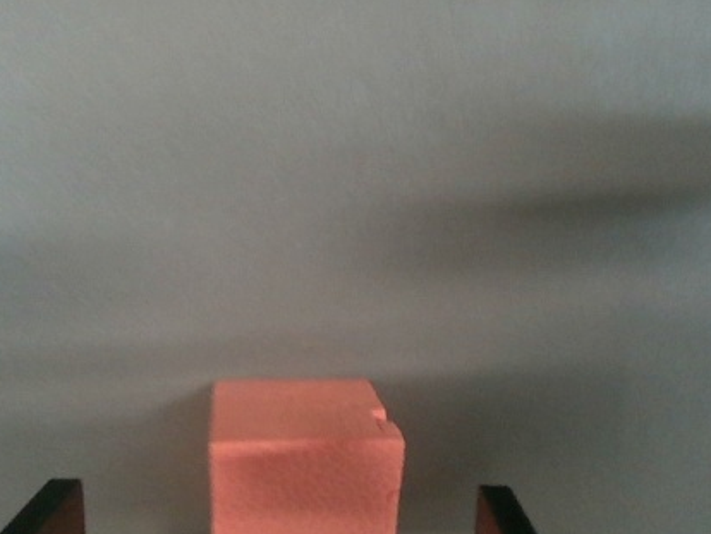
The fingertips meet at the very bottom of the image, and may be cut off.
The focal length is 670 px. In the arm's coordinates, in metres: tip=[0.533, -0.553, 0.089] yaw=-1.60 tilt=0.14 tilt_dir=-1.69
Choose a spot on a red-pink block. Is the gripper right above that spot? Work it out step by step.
Red-pink block: at (308, 454)
Where the gripper would land: (274, 476)
Offset right in the image ~ 0.010 m
Offset up in the image ~ 0.006 m
Image right, in the arm's axes = (cos(yaw), sin(yaw)) = (cos(-1.60), sin(-1.60)) = (-0.029, -1.000)
Image up, in the arm's axes = (-sin(yaw), cos(yaw)) = (1.000, -0.029)
Move = offset right * image right + offset up * image up = 0.010 * (-0.029, -1.000) + 0.006 * (1.000, -0.029) = (0.006, -0.010) m
New position = tip + move = (0.533, -0.553) + (0.006, -0.010) = (0.539, -0.563) m
Distance to move = sqrt(0.006**2 + (-0.010)**2) = 0.012 m
Lined up (within 0.02 m)? 0.012 < 0.02, so yes
